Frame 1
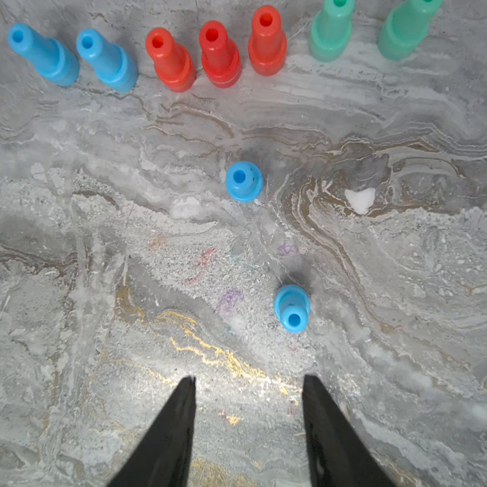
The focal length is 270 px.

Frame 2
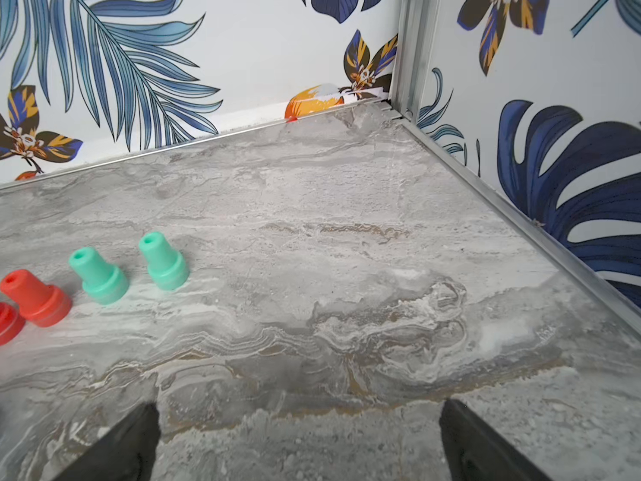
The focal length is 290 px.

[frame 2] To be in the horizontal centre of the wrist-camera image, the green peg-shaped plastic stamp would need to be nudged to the right.
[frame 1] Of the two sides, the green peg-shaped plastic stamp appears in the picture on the right.
